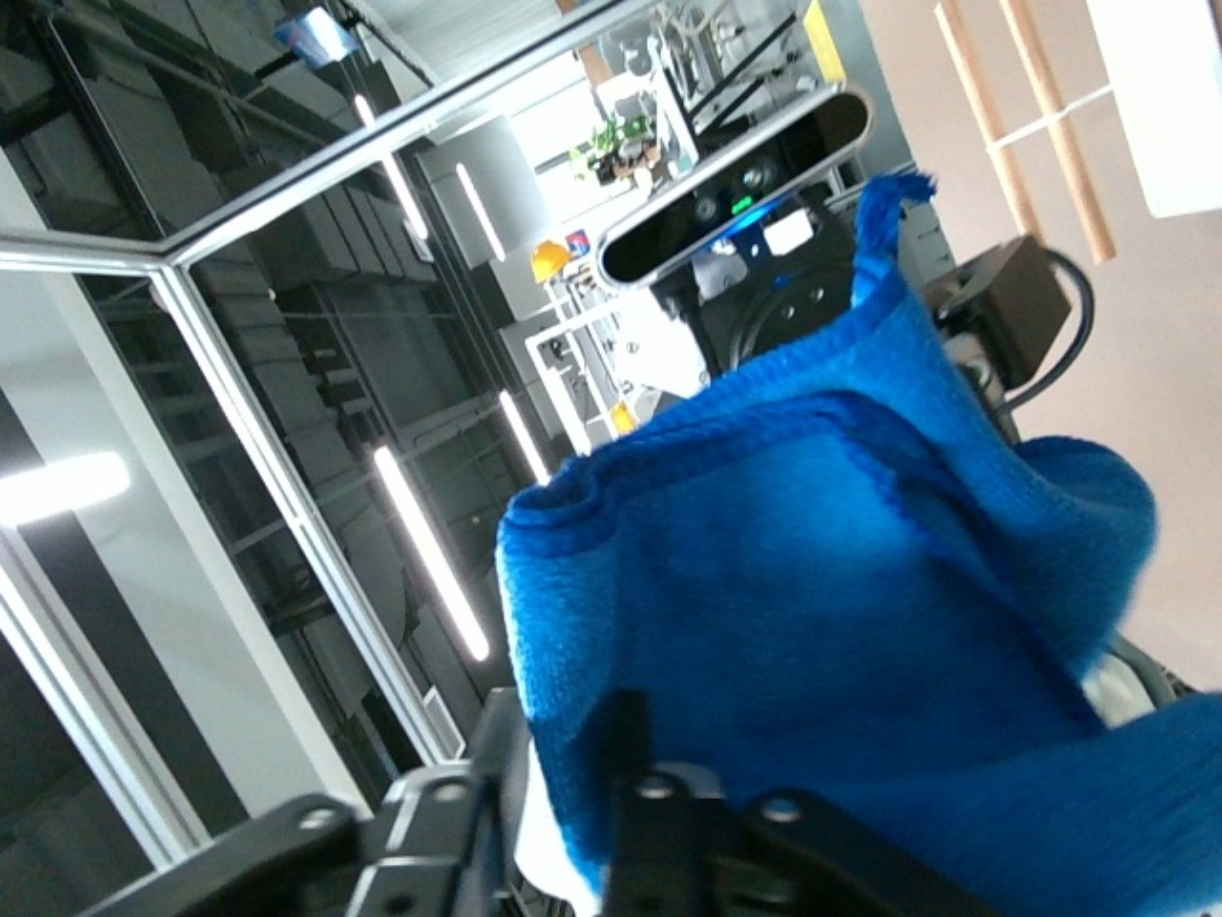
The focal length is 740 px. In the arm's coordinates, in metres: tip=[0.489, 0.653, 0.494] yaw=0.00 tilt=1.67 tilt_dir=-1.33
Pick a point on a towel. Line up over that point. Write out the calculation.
Towel: at (860, 597)
Where the gripper would land: (816, 641)
Gap right in the picture ≈ -0.004 m
Gap up in the picture ≈ -0.003 m
Picture right, in the arm's axes = (cos(yaw), sin(yaw)) = (cos(0.00), sin(0.00)) = (1.000, 0.000)
Picture up, in the arm's axes = (-sin(yaw), cos(yaw)) = (0.000, 1.000)
Move = gap right × picture right + gap up × picture up = -0.004 × (1.000, 0.000) + (-0.003) × (0.000, 1.000) = (-0.004, -0.003) m
New position = tip + move = (0.489, 0.653) + (-0.004, -0.003) = (0.485, 0.650) m
Distance to move = √((-0.004)² + (-0.003)²) = 0.005 m
Lined up before moving (within 0.02 m)? 0.005 < 0.02, so yes
